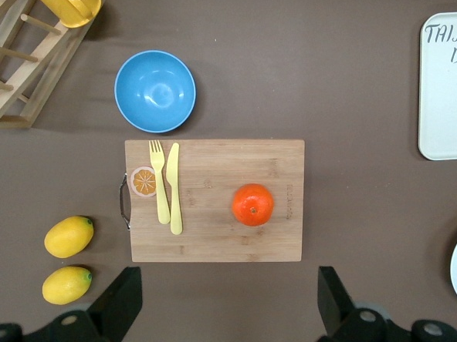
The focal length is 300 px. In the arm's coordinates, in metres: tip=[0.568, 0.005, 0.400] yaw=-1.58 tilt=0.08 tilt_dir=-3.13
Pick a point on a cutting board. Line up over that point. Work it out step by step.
Cutting board: at (214, 166)
Where the gripper would land: (243, 158)
Offset right in the picture ≈ -0.053 m
Offset up in the picture ≈ -0.014 m
Picture right, in the arm's axes = (cos(yaw), sin(yaw)) = (cos(-1.58), sin(-1.58)) = (-0.009, -1.000)
Picture up, in the arm's axes = (-sin(yaw), cos(yaw)) = (1.000, -0.009)
Move = offset right × picture right + offset up × picture up = -0.053 × (-0.009, -1.000) + (-0.014) × (1.000, -0.009) = (-0.014, 0.053) m
New position = tip + move = (0.568, 0.005) + (-0.014, 0.053) = (0.554, 0.058) m
Distance to move = √((-0.014)² + 0.053²) = 0.055 m
Lined up to begin with (within 0.02 m)? 0.055 ≥ 0.02, so no
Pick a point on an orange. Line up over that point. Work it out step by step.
Orange: at (252, 203)
Where the gripper would land: (243, 158)
Offset right in the picture ≈ 0.015 m
Offset up in the picture ≈ -0.068 m
Picture right, in the arm's axes = (cos(yaw), sin(yaw)) = (cos(-1.58), sin(-1.58)) = (-0.009, -1.000)
Picture up, in the arm's axes = (-sin(yaw), cos(yaw)) = (1.000, -0.009)
Move = offset right × picture right + offset up × picture up = 0.015 × (-0.009, -1.000) + (-0.068) × (1.000, -0.009) = (-0.068, -0.014) m
New position = tip + move = (0.568, 0.005) + (-0.068, -0.014) = (0.500, -0.009) m
Distance to move = √((-0.068)² + (-0.014)²) = 0.069 m
Lined up to begin with (within 0.02 m)? 0.069 ≥ 0.02, so no
